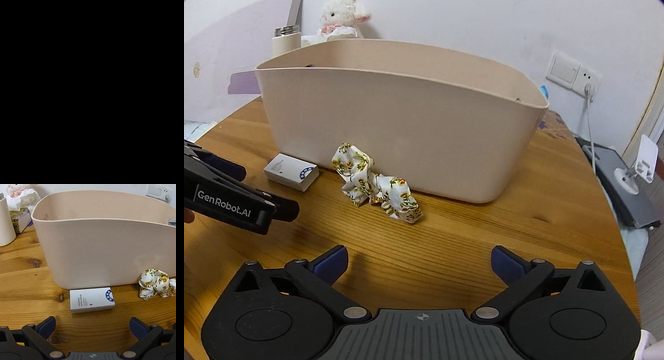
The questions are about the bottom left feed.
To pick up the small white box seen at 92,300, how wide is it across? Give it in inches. 1.3 in or so.
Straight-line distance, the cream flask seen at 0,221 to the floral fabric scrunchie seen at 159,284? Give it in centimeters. About 37.6 cm, straight-line.
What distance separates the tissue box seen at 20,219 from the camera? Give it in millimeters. The depth is 298 mm.
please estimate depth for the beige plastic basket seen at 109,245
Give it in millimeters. Roughly 119 mm.
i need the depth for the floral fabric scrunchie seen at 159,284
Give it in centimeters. Looks like 15.2 cm.
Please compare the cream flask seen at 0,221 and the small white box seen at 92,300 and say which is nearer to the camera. The small white box is nearer the lens.
